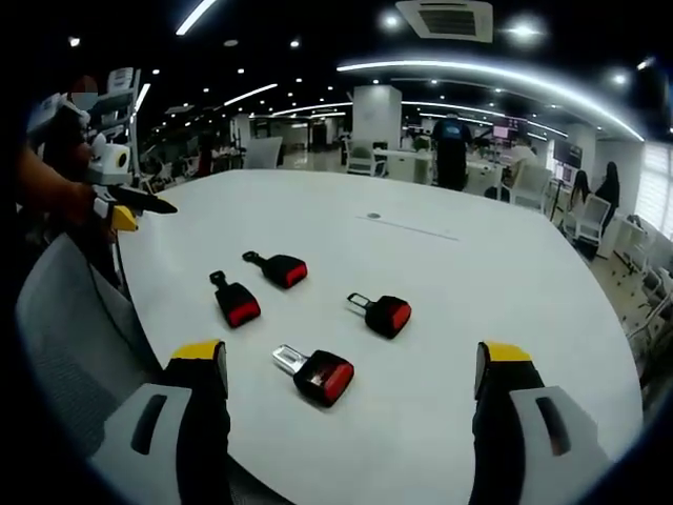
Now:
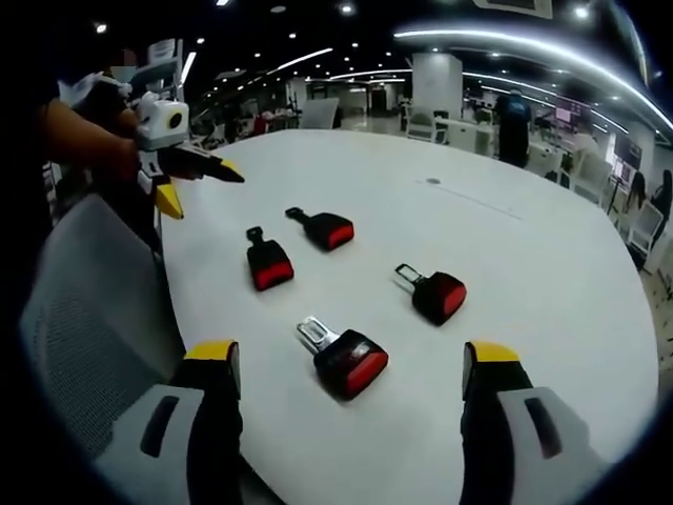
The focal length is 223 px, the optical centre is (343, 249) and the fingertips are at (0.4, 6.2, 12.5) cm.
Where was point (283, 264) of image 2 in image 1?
[250, 303]
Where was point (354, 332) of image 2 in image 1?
[322, 352]
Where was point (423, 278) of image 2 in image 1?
[372, 302]
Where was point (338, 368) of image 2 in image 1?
[314, 382]
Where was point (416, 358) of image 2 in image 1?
[377, 368]
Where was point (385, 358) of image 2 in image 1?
[351, 369]
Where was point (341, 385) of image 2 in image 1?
[319, 395]
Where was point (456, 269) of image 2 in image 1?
[401, 292]
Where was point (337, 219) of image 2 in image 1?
[291, 260]
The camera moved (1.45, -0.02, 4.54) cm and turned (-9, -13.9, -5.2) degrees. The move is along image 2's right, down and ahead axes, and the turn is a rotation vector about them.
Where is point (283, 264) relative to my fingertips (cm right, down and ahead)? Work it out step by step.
Same point in image 1: (250, 303)
Lens distortion: too large to triangulate
Depth ≈ 26.9 cm
Right of the camera ≈ -7.5 cm
Down from the camera ≈ 1.8 cm
Offset = (right, down, depth) − fingertips = (-7.5, 1.8, 26.9) − (0.4, 6.2, 12.5) = (-7.9, -4.4, 14.4) cm
Would closing now pinch that exact spot? no
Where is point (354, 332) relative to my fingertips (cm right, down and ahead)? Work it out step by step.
Same point in image 1: (322, 352)
Lens distortion: too large to triangulate
Depth ≈ 18.8 cm
Right of the camera ≈ 1.0 cm
Down from the camera ≈ 7.4 cm
Offset = (right, down, depth) − fingertips = (1.0, 7.4, 18.8) − (0.4, 6.2, 12.5) = (0.6, 1.2, 6.3) cm
Would closing now pinch that exact spot? no
